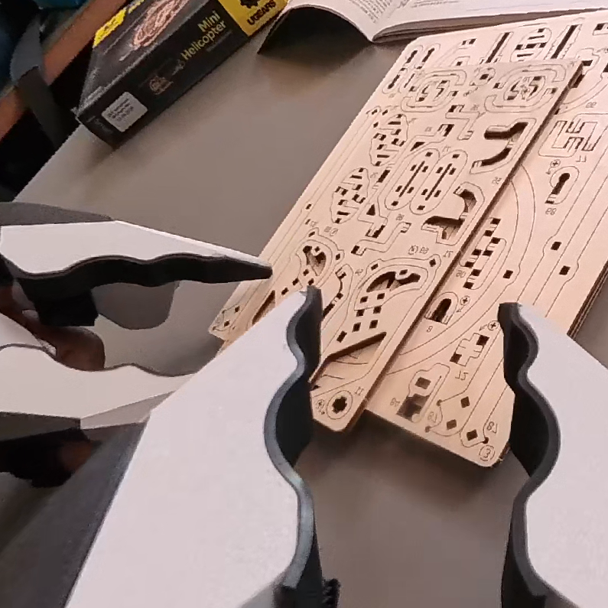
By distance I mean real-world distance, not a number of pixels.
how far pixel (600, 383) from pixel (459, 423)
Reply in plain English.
Looks like 7.9 cm.
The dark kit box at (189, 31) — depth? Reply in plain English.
Approximately 50.2 cm.
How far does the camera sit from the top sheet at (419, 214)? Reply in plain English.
About 23.4 cm from the camera.
